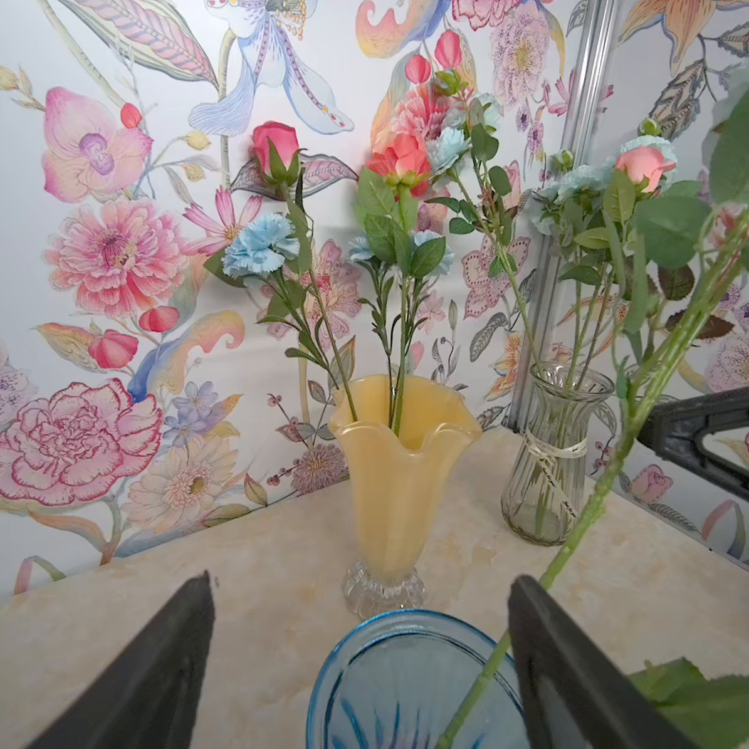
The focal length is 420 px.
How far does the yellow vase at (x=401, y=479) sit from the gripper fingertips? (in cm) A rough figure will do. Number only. 27
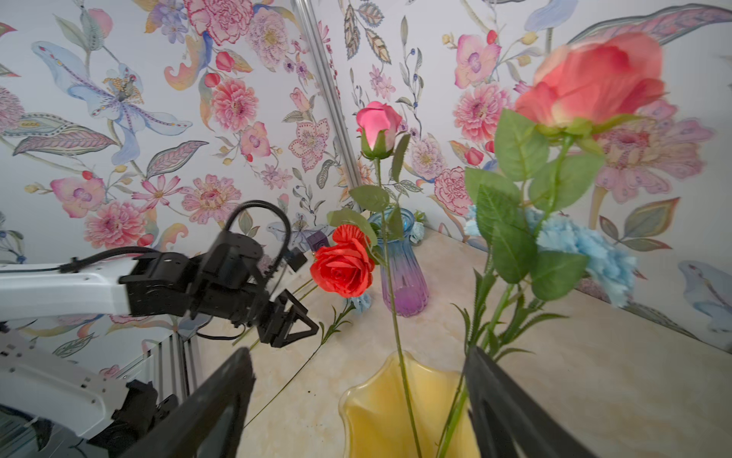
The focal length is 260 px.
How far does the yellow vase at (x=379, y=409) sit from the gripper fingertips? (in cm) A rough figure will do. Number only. 22
